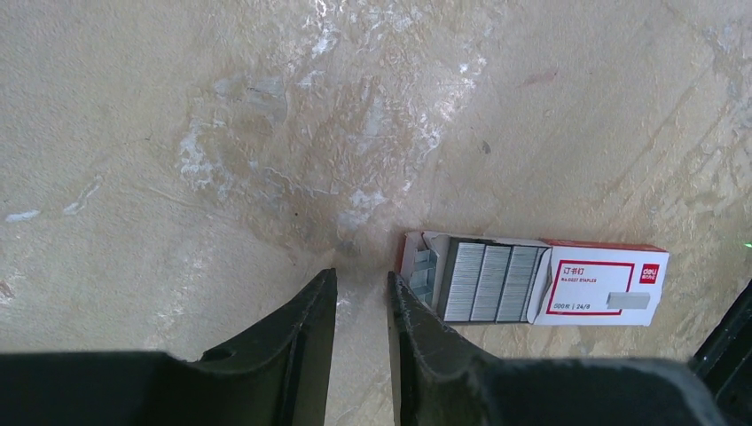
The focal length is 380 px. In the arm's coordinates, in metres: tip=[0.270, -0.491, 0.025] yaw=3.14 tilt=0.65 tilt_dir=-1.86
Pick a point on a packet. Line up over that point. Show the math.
Packet: at (532, 282)
Going straight down, the gripper lands at: (357, 270)
Gap right in the picture ≈ 0.078 m
Gap up in the picture ≈ -0.010 m
Picture right, in the arm's axes = (cos(yaw), sin(yaw)) = (cos(3.14), sin(3.14)) = (-1.000, 0.002)
Picture up, in the arm's axes = (-sin(yaw), cos(yaw)) = (-0.002, -1.000)
Move = gap right × picture right + gap up × picture up = 0.078 × (-1.000, 0.002) + (-0.010) × (-0.002, -1.000) = (-0.078, 0.010) m
Goal = tip + move = (0.270, -0.491) + (-0.078, 0.010) = (0.192, -0.481) m
Distance to move = √((-0.078)² + 0.010²) = 0.079 m
Lined up already (within 0.02 m)? 0.079 ≥ 0.02, so no
